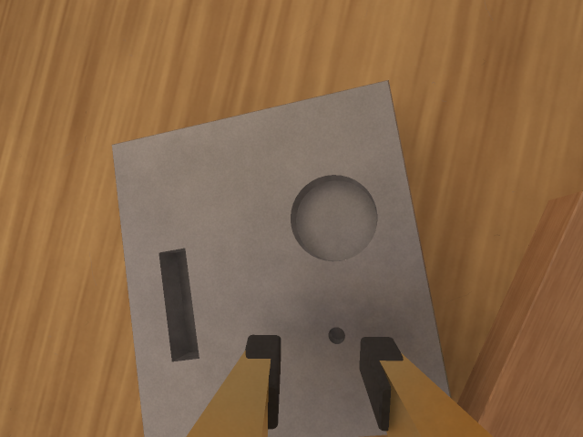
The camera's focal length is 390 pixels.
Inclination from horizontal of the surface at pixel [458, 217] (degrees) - 0 deg
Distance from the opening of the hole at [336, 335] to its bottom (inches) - 0.3 in
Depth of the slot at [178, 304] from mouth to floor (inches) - 0.6 in
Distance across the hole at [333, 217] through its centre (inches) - 1.3 in
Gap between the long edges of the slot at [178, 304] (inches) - 0.5 in
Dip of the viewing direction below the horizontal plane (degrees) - 78 deg
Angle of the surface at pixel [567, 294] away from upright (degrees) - 90 deg
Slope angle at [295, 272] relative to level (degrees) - 0 deg
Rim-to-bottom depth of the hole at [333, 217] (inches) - 0.5 in
